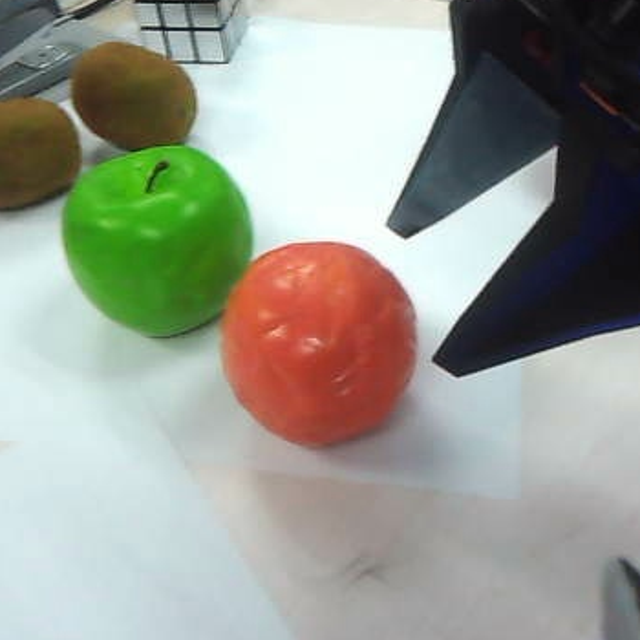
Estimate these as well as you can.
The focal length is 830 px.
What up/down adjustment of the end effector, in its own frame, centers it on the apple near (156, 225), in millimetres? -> It's 77mm down.
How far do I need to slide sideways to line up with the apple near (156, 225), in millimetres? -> I'd say 75mm to the left.
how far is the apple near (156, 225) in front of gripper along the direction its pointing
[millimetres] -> 226mm forward.
